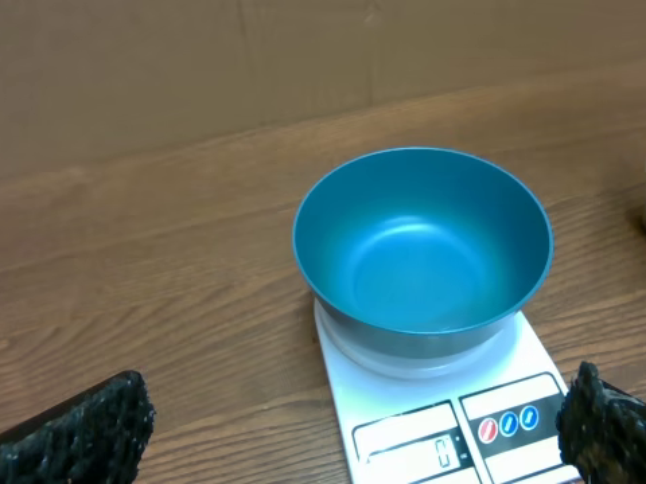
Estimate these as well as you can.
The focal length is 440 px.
Q1. Tell me how far into the scene the point at [300, 366] sits, measured from the camera. Answer in inches. Leave out the unit.
A1. 13.3

Q2. For this image, is the point at [479, 280] less than 5.3 inches away from the camera? Reply YES or NO.
A2. NO

Q3. Need the farther of the point at [90, 461] and the point at [358, 283] from the camera.
A3. point at [358, 283]

Q4. Can you tell how far the point at [210, 188] is from the camera? Answer in inches. Leave out the unit.
A4. 19.9

Q5. i need the depth for the point at [548, 94]
Answer in inches. Leave out the unit.
A5. 22.6

